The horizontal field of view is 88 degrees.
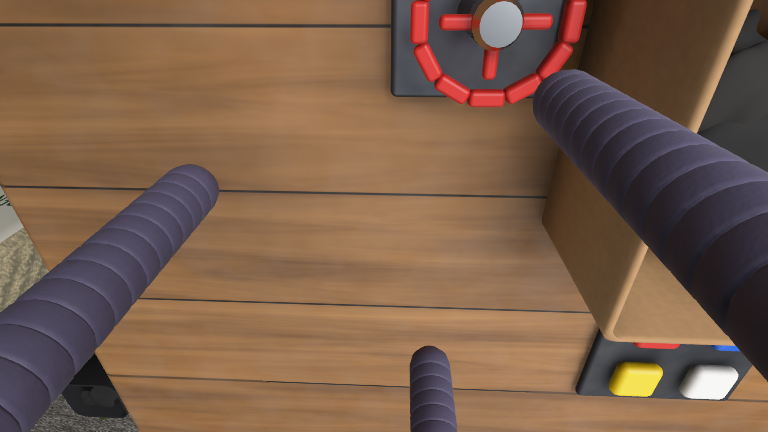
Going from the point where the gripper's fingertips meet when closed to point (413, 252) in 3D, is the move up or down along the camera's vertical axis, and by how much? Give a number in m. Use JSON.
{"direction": "down", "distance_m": 0.033}

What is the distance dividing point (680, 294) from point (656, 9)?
0.195 m

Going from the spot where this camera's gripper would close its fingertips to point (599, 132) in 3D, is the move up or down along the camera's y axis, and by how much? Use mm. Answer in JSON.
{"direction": "up", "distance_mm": 19}

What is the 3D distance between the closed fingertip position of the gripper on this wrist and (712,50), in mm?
157

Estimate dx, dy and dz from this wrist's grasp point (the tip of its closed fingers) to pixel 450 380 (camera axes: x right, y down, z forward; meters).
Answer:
(0.024, 0.061, 0.015)

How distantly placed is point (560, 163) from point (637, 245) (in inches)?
4.84

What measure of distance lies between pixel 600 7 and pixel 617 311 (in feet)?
0.651

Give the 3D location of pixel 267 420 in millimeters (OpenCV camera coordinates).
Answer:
(-165, 290, 563)

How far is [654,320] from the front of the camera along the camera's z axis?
10.39 inches

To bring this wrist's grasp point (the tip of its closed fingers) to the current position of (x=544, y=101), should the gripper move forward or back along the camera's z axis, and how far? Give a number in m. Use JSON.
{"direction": "back", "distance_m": 0.041}

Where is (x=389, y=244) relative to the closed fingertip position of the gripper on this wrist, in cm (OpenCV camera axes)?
(0.3, 2.5, 25.3)

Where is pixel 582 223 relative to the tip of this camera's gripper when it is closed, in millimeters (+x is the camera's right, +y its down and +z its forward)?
(139, 2, 143)

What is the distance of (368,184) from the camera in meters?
0.360

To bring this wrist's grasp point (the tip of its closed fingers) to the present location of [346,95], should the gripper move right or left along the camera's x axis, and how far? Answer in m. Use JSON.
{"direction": "left", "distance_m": 0.033}

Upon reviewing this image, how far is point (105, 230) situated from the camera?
92mm

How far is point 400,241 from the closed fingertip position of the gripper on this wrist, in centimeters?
25.2

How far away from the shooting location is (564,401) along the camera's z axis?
510 millimetres

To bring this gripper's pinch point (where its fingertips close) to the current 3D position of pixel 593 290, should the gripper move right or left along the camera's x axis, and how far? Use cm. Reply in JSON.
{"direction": "right", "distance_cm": 13.8}

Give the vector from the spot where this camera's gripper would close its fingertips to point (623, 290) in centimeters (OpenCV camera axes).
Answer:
(13.8, 4.0, 9.2)

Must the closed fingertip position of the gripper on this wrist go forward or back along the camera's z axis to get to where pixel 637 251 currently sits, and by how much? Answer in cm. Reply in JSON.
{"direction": "forward", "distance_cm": 7.8}
